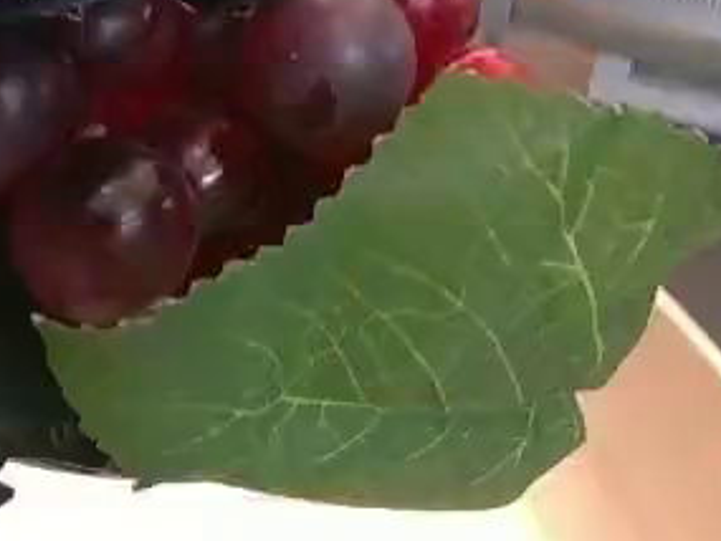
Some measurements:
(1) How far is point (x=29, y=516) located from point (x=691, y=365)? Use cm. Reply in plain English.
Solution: Point (x=29, y=516) and point (x=691, y=365) are 17 cm apart.
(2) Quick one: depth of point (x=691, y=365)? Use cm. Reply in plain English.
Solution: The photo places point (x=691, y=365) at a depth of 24 cm.
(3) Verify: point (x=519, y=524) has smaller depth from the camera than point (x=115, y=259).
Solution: No
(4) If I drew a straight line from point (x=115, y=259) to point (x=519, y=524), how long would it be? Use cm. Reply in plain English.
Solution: The distance from point (x=115, y=259) to point (x=519, y=524) is 20 cm.
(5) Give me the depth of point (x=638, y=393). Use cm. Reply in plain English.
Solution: The distance between the lens and point (x=638, y=393) is 25 cm.
